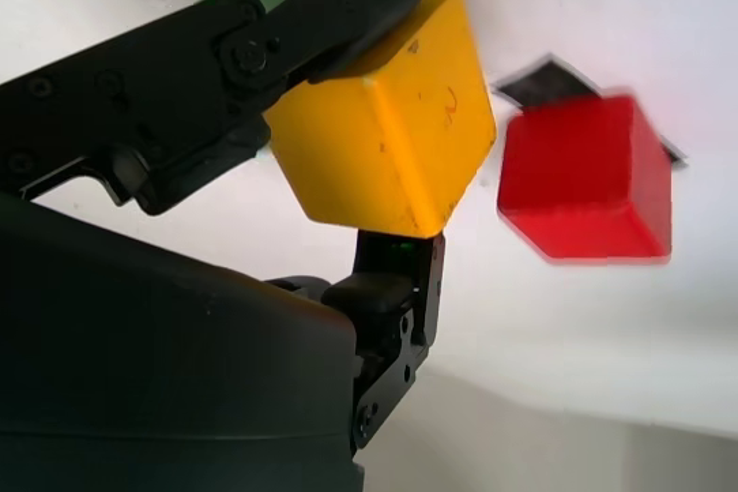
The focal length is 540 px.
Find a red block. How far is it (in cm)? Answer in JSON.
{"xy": [584, 187], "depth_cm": 18.3}
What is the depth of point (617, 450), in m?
1.008
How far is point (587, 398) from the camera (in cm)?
72.0
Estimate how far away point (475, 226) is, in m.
0.332
